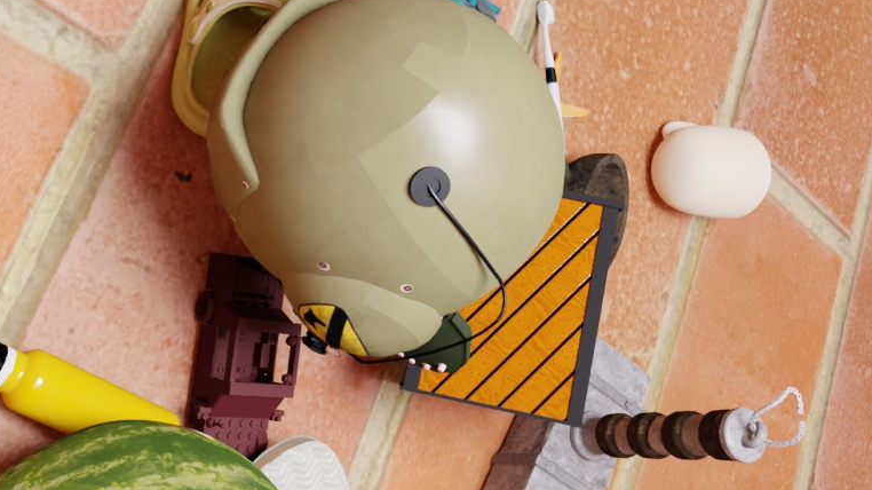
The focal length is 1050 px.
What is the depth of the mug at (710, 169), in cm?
112.8
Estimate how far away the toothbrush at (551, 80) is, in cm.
101.2
